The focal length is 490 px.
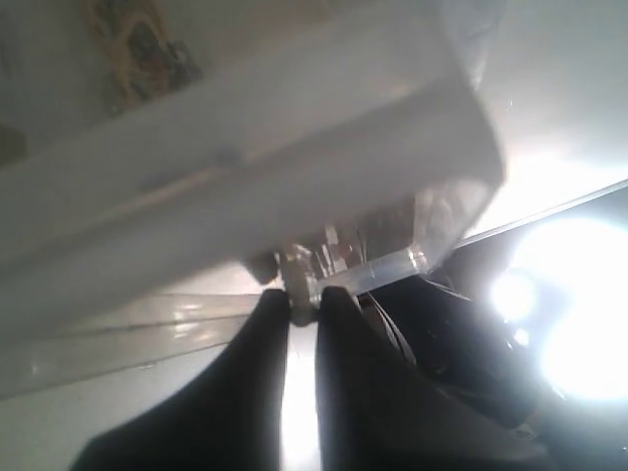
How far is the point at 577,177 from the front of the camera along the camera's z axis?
68.23 inches

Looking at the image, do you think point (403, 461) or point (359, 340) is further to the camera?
point (359, 340)

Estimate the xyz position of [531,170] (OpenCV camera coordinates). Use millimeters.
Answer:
(631, -188, 1447)

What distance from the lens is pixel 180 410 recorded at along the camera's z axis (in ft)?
0.22

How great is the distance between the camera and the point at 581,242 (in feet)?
8.84

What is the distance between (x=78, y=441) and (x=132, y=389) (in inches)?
2.67

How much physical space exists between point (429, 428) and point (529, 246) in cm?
300.0

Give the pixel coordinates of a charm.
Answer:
[142,39]

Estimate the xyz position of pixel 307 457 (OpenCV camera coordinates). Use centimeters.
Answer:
(-0.8, 29.9, 69.0)

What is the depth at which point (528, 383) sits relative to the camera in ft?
1.11

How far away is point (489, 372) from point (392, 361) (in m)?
0.26

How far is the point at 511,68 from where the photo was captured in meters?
0.75

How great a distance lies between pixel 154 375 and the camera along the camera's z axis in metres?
0.39

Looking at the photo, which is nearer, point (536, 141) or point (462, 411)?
point (462, 411)

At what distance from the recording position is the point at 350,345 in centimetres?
9.1

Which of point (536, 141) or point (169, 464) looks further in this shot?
point (536, 141)

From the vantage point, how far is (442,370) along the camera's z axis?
0.32 metres

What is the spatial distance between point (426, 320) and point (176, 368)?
22.4 centimetres
